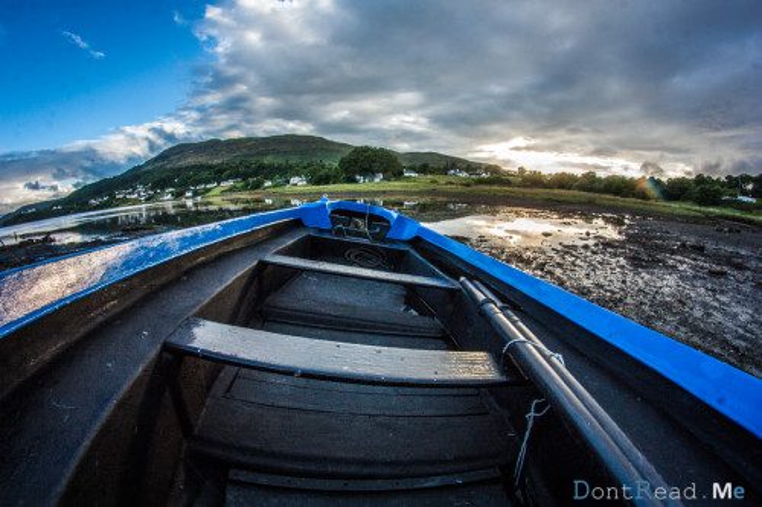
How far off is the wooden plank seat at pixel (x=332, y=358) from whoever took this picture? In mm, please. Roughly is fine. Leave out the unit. 1079
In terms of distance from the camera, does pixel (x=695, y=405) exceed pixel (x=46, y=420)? yes
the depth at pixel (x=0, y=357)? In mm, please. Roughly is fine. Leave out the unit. 959
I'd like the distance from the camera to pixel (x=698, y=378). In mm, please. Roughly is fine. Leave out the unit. 1088
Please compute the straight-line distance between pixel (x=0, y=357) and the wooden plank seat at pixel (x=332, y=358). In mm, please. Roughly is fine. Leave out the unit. 926
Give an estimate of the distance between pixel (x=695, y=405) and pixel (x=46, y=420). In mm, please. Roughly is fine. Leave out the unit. 1900
